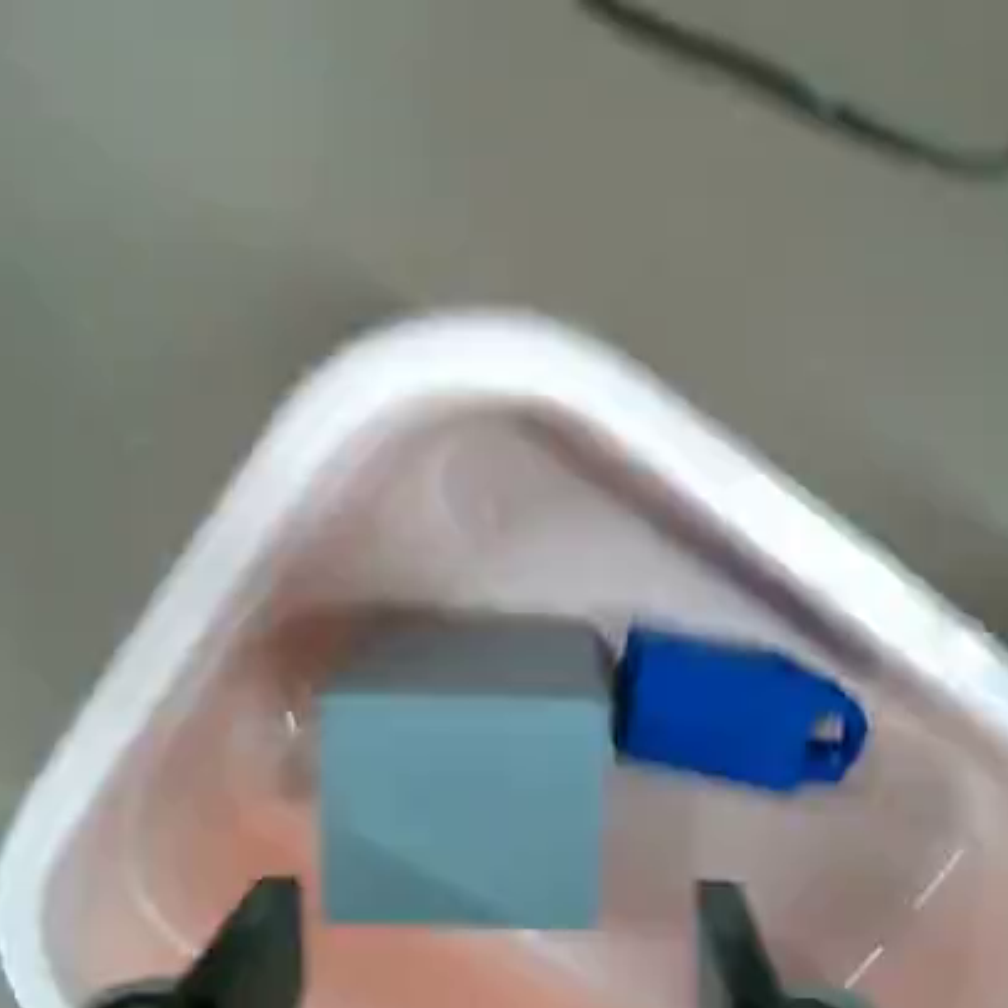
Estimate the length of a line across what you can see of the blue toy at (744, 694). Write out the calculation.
True size ≈ 5.1 cm
Endpoints: (724, 782), (756, 647)
Size in pixels = √((756 − 724)² + (782 − 647)²) = 139 px
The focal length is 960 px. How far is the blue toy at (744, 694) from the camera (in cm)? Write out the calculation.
Distance from the camera = focal length × true size / size in pixels = 960 × 5.1 / 139 = 35.2 cm
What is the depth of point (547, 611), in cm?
37.0
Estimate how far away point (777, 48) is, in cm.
34.3
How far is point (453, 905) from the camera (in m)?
0.29
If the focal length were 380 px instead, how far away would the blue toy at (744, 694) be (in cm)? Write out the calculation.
Distance from the camera = focal length × true size / size in pixels = 380 × 5.1 / 139 = 13.9 cm
